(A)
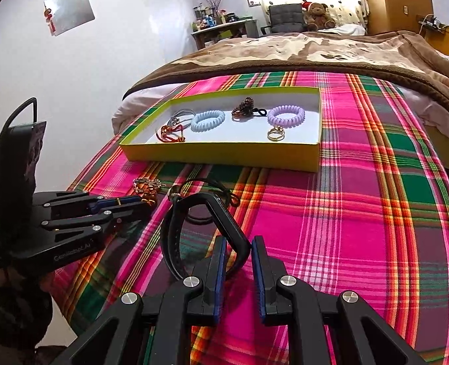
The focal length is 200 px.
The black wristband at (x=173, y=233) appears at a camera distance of 133 mm.
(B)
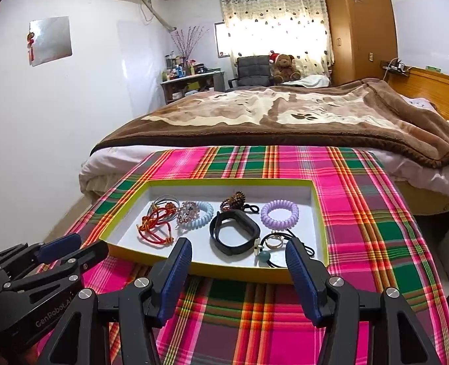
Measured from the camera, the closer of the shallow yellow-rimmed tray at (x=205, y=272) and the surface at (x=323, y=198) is the shallow yellow-rimmed tray at (x=205, y=272).
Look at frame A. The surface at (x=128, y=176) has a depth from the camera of 272 mm.
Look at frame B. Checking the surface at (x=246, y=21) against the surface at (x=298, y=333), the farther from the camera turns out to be the surface at (x=246, y=21).
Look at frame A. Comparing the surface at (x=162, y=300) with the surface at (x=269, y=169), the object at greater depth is the surface at (x=269, y=169).
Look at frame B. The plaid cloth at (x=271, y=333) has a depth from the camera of 140 mm.
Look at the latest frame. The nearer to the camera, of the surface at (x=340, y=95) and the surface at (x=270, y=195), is the surface at (x=270, y=195).
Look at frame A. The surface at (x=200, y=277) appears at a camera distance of 78 mm.
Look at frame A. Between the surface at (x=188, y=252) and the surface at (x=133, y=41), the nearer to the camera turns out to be the surface at (x=188, y=252).
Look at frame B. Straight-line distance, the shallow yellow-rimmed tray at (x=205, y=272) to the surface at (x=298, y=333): 112 mm.
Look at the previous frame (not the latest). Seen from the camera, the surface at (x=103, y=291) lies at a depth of 148 mm.
